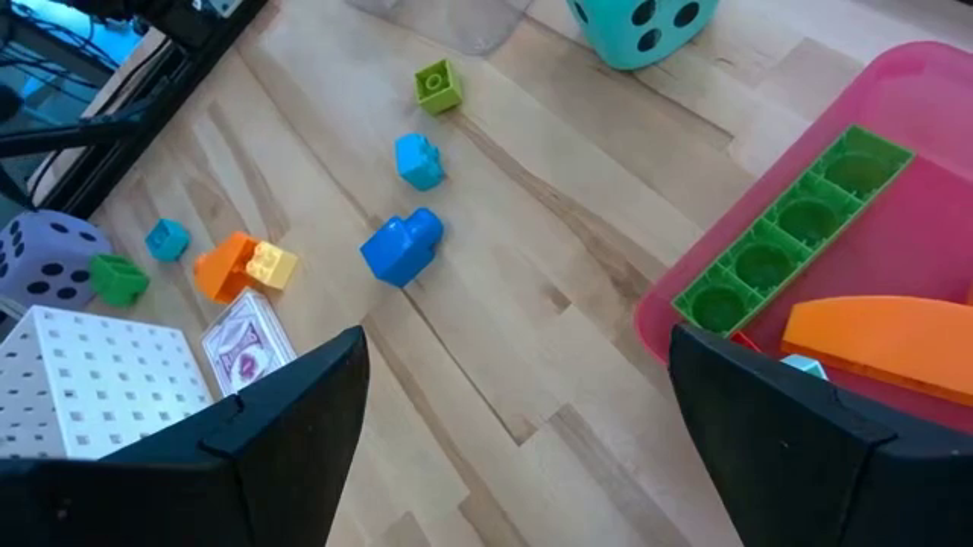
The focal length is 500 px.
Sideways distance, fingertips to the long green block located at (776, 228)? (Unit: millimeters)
136 millimeters to the right
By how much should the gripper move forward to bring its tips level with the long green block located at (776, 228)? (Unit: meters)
approximately 0.143 meters
